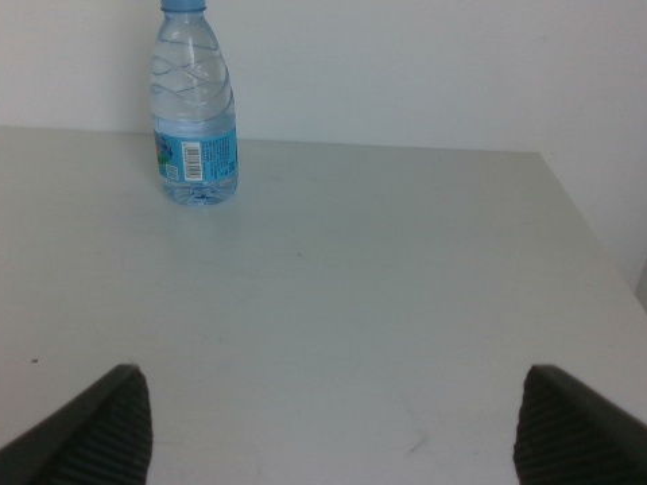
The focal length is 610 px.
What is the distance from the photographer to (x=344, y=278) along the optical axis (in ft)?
1.425

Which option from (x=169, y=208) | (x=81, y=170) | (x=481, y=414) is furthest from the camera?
(x=81, y=170)

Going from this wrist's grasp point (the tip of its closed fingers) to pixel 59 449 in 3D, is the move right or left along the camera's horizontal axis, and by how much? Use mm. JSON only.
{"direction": "left", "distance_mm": 38}

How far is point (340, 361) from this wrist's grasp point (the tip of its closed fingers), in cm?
23.9

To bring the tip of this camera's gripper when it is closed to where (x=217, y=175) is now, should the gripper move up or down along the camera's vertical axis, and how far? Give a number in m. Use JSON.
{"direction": "up", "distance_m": 0.088}

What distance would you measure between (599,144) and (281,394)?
478 millimetres

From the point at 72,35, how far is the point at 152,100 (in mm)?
172

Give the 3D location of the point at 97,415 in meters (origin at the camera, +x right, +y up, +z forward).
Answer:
(-0.034, -0.026, 0.091)

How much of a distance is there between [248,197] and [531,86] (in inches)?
11.94

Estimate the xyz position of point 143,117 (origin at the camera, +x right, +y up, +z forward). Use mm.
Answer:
(-188, 130, 631)

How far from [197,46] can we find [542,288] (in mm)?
311

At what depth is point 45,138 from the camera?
0.630 meters

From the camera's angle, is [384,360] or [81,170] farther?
[81,170]

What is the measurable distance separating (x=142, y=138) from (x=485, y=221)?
36.4cm

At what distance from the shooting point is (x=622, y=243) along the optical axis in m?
0.713

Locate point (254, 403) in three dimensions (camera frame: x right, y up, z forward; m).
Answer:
(-0.037, -0.086, 0.323)

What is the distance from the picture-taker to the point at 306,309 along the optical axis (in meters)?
0.399

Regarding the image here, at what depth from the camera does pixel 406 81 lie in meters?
0.609

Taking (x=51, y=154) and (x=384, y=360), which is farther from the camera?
(x=51, y=154)

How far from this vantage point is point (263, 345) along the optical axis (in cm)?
36.5

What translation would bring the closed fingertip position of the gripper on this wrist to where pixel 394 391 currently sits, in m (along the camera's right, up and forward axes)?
(0.037, -0.049, 0.217)

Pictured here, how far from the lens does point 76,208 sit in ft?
1.648

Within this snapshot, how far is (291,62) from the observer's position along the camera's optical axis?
59.8cm

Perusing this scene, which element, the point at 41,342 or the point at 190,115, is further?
the point at 190,115

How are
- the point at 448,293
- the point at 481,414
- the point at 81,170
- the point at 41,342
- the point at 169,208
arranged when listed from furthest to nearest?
the point at 81,170
the point at 169,208
the point at 448,293
the point at 41,342
the point at 481,414

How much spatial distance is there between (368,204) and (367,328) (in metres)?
0.177

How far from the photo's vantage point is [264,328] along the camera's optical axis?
37.9 cm
